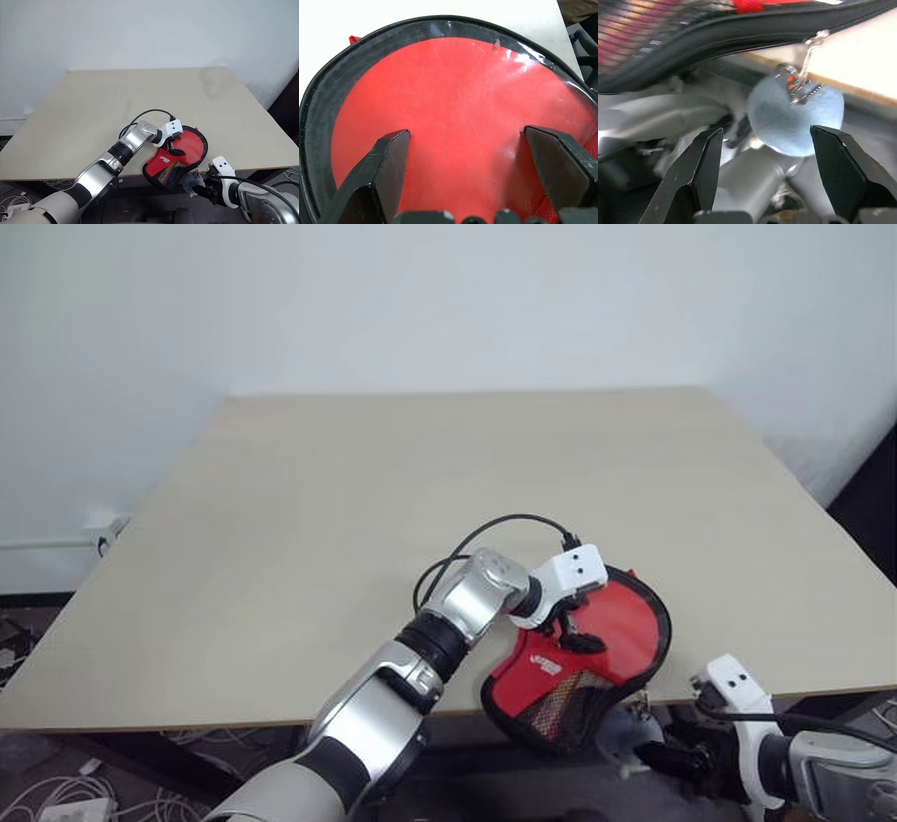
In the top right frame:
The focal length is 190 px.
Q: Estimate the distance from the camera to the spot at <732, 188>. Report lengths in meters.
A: Approx. 0.243 m
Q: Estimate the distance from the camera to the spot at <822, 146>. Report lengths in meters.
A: Approx. 0.096 m
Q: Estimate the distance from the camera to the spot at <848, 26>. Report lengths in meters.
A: Approx. 0.103 m
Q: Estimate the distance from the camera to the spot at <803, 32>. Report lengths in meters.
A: Approx. 0.102 m
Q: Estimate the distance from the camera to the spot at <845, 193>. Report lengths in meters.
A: Approx. 0.072 m
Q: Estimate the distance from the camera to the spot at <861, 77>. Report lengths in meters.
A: Approx. 0.104 m
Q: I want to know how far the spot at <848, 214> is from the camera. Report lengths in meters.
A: Approx. 0.071 m
